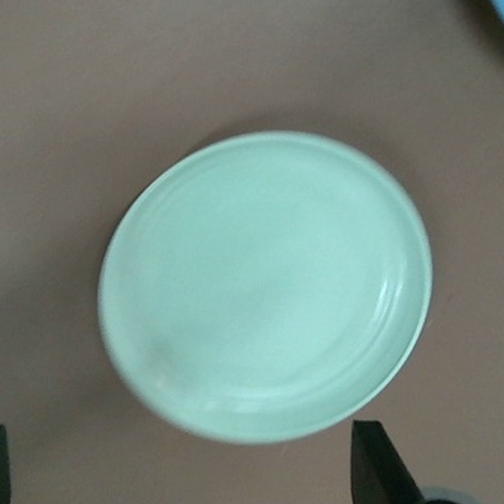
1. the depth at the mint-green plate? (Unit: cm)
Approximately 36.2 centimeters.
2. In this image, is the mint-green plate narrower than 10 centimeters? Reply YES or NO.
NO.
